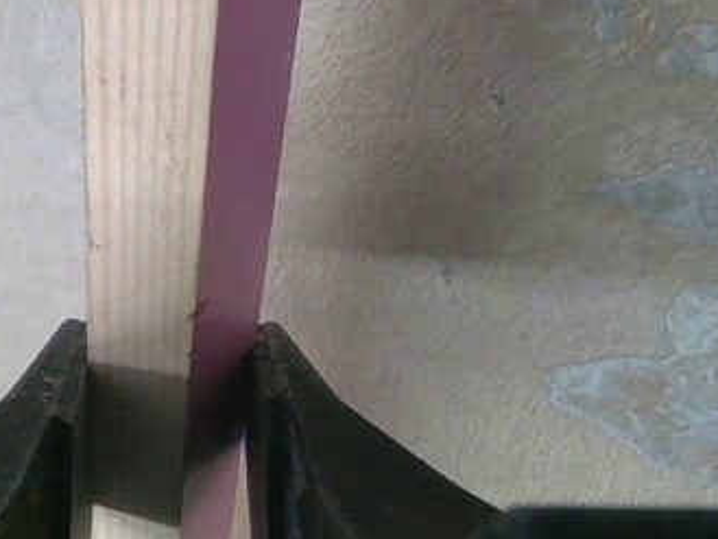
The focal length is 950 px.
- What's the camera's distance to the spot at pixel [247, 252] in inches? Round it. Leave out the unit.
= 5
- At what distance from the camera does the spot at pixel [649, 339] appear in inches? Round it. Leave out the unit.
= 6
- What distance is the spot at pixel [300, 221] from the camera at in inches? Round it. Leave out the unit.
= 6
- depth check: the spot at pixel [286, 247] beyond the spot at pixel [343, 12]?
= yep
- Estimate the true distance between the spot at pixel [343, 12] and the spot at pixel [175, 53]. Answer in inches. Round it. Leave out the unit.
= 2
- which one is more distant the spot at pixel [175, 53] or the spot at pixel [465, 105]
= spot at pixel [465, 105]
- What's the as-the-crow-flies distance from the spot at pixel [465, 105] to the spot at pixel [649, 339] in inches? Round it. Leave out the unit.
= 2
